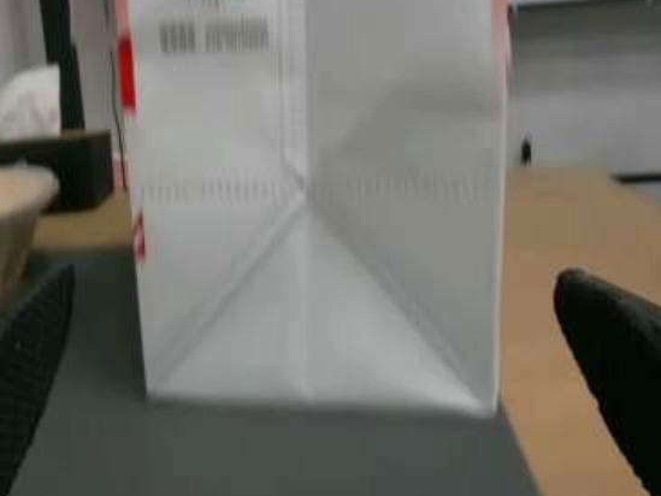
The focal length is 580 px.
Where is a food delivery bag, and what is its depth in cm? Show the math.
Pixel: (308, 122)
Edge pixels: (125, 119), (506, 119)
Size in the image = 506 - 125 = 381 px
Actual size ~ 18.8 cm
Distance = focal length * actual size / size in the image = 580 * 18.8 / 381 = 28.6 cm
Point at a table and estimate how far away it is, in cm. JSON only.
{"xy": [660, 257], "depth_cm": 43.0}
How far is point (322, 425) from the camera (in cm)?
29.1
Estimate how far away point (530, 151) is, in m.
2.78
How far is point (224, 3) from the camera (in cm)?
28.7
